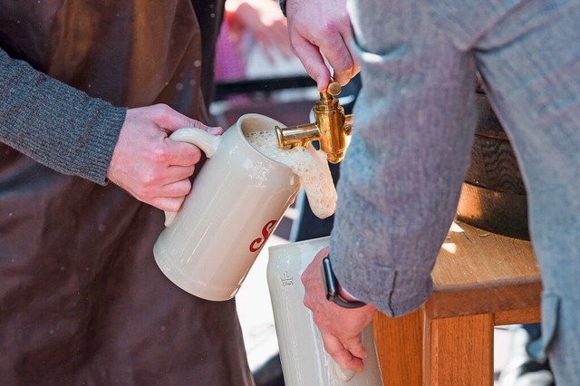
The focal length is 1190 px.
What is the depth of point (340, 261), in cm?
96.8
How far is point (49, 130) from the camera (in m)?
1.14
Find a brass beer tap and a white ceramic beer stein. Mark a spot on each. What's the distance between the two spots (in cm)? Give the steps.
Brass beer tap: at (322, 127), depth: about 111.5 cm
White ceramic beer stein: at (224, 212), depth: about 112.7 cm
Gap across the image: about 12.2 cm
Depth gap = 112.7 - 111.5 = 1.2 cm
Straight-line distance = sqrt(gap across the image^2 + depth gap^2) = sqrt(12.2^2 + 1.2^2) = 12.3 cm
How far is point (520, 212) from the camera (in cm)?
109.8
